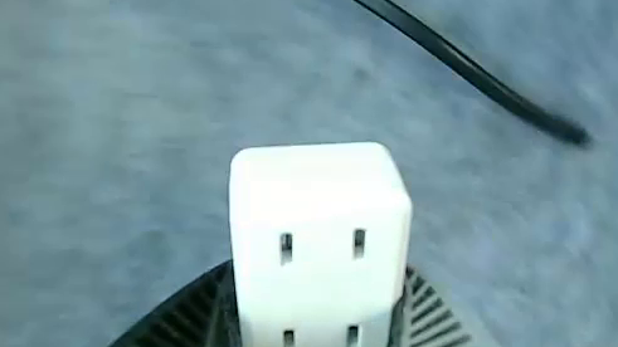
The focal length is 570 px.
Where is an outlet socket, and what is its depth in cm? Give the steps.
Location: (320, 225)
Edge pixels: (234, 273), (405, 265)
Size in the image = sqrt((405 - 234)**2 + (273 - 265)**2) = 171 px
Actual size ~ 3.4 cm
Distance from the camera = focal length * actual size / size in the image = 570 * 3.4 / 171 = 11.3 cm
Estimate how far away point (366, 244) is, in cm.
11.0
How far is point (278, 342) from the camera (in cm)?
12.4
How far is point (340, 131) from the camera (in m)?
0.197
